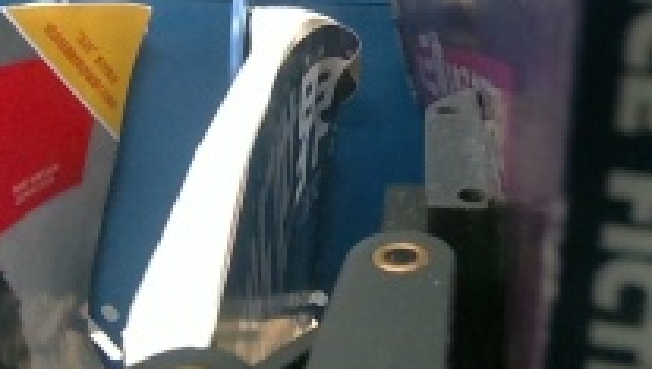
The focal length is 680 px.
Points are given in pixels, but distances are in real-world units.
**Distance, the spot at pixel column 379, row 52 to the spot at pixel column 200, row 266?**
About 18.6 centimeters.

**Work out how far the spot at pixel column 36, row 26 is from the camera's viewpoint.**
About 19.7 centimeters.

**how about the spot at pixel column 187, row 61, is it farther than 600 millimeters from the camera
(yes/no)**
No.

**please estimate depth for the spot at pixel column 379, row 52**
About 25.2 centimeters.

